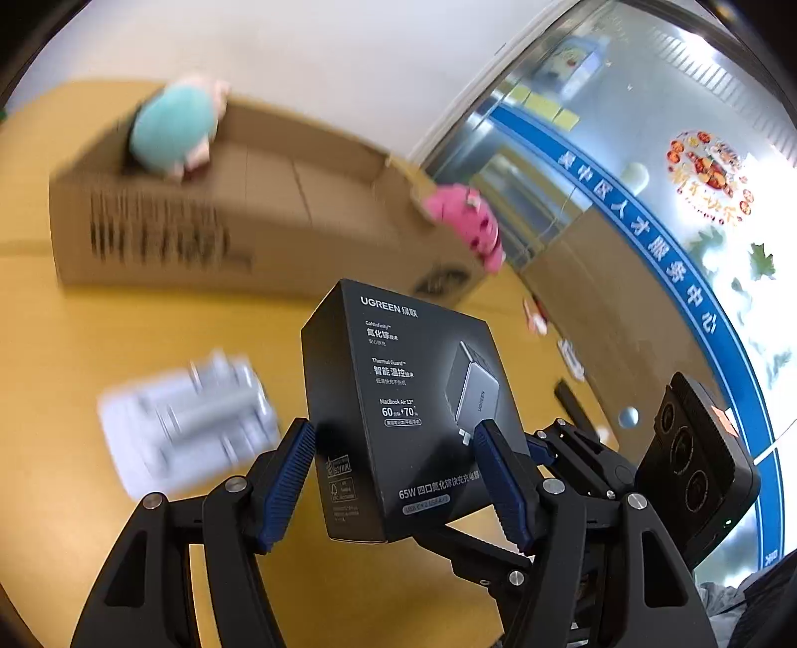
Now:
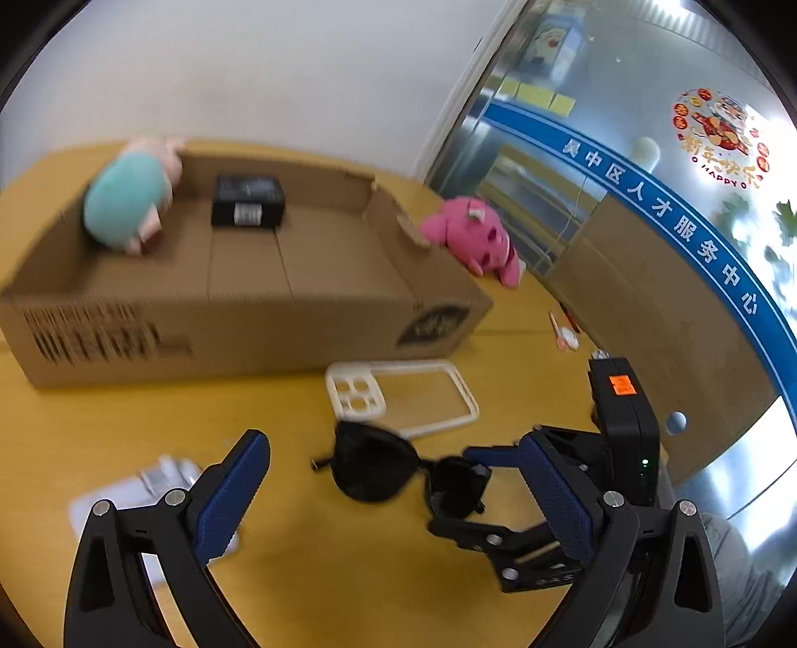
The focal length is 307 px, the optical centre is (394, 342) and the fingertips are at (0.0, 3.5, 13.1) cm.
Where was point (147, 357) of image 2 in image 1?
[207, 264]
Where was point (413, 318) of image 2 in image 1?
[430, 271]
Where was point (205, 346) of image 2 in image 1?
[266, 262]
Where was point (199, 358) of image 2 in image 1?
[255, 272]
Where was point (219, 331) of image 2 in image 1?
[282, 250]
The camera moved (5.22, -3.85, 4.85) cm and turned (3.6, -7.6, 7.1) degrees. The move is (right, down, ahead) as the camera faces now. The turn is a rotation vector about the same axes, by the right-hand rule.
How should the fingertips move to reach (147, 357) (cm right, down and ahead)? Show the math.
In image 1: (207, 264)
Lens distortion: too large to triangulate
Depth by eye ≈ 15.7 cm
Right of the camera ≈ -16.7 cm
Down from the camera ≈ 1.0 cm
From the fingertips = (right, down, depth) − fingertips = (-16.7, 1.0, 15.7) − (0.0, 3.5, 13.1) = (-16.7, -2.5, 2.6) cm
Between the fingers? no
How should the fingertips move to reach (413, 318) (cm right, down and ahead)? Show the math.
In image 1: (430, 271)
Lens distortion: small
Corrected for the turn = (430, 271) rotated by (-3.6, 7.6, -7.1) degrees = (463, 283)
Disparity in x = 463 − 413 = 50 px
Pixels from centre = 463 − 394 = 69 px
Depth = (focal length × move right − pixels from centre × move ahead) ÷ disparity = (307 × 5.22 − 69 × 4.85) ÷ 50 = (1602.54 − 334.65) ÷ 50 = 1267.89 ÷ 50 = 25.4 cm
Right of the camera = (x − centre x) × depth ÷ focal length = (413 − 394) × 25.4 ÷ 307 = 1.6 cm
Down from the camera = (y − centre y) × depth ÷ focal length = (318 − 342) × 25.4 ÷ 307 = -2.0 cm
From the fingertips = (right, down, depth) − fingertips = (1.6, -2.0, 25.4) − (0.0, 3.5, 13.1) = (1.6, -5.5, 12.3) cm
Between the fingers? no
